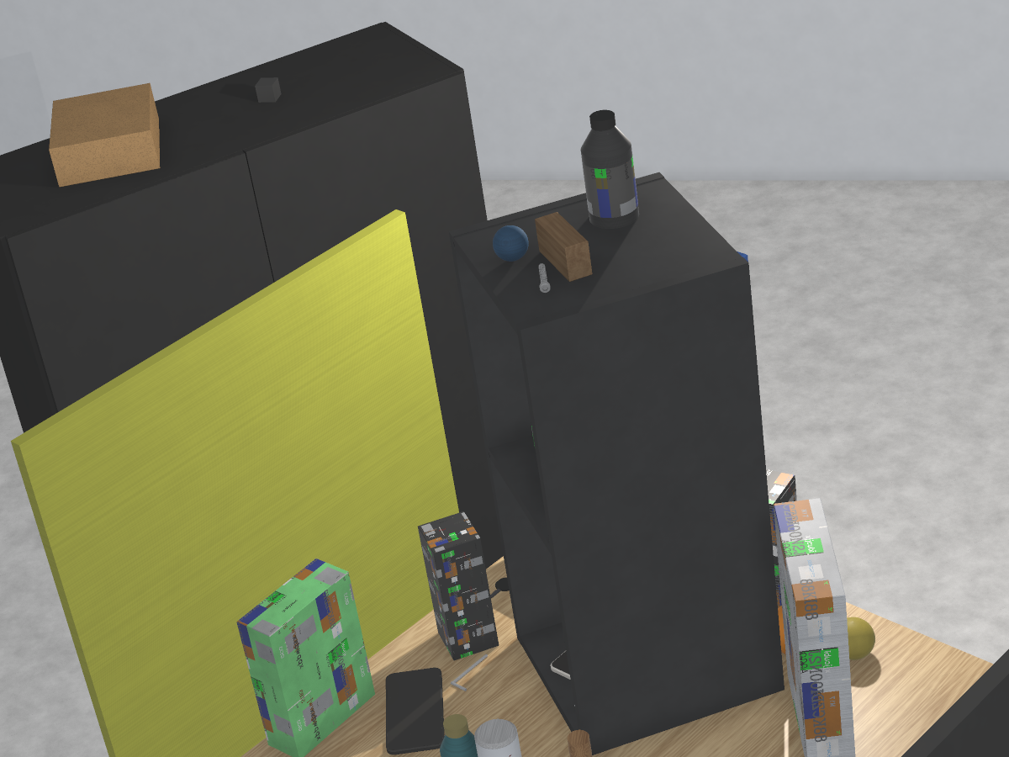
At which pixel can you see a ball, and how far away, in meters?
[510,243], 2.510 meters

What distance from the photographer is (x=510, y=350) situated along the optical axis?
2.716 metres

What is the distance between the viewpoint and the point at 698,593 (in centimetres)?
267.4

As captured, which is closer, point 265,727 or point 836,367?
point 265,727

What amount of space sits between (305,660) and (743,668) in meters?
0.569

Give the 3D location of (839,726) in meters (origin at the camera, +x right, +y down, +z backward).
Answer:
(0.411, 0.426, -2.611)

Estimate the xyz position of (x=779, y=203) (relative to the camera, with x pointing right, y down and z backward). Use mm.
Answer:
(742, -470, -5738)

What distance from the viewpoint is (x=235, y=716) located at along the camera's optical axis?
3275 millimetres

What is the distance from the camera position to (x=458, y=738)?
2624 mm

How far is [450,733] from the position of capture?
2.620m

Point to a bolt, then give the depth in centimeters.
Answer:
(543, 279), 247.1 centimeters

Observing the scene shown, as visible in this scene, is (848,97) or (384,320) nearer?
(384,320)

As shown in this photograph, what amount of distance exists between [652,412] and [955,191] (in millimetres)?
3356

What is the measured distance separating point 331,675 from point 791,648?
61.0cm

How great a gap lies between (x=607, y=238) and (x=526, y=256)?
100 mm

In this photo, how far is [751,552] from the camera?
8.759 ft

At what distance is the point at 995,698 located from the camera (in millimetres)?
2123

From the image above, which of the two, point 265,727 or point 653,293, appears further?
point 265,727

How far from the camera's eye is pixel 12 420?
5327mm
